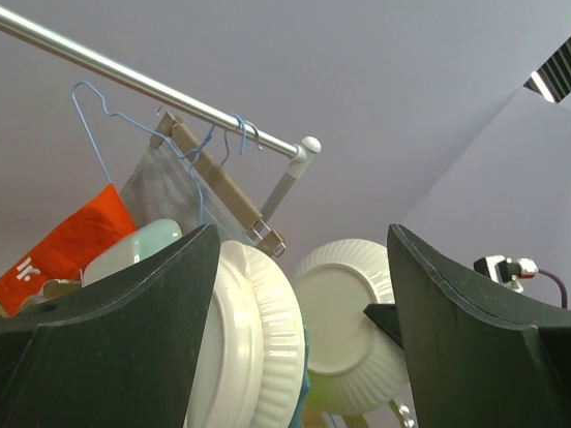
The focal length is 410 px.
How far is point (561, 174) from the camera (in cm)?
88.9
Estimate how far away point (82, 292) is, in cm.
8.8
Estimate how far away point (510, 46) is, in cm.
92.5
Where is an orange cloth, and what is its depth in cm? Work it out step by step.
Pixel: (101, 221)
Opposite edges: (1, 305), (123, 206)
Apparent size = √((123 − 1)² + (305 − 206)²) = 157 px
Real size ≈ 21.3 cm
Depth = focal length × real size / apparent size = 410 × 21.3 / 157 = 55.6 cm
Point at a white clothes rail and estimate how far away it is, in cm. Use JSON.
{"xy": [25, 25], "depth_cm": 33.0}
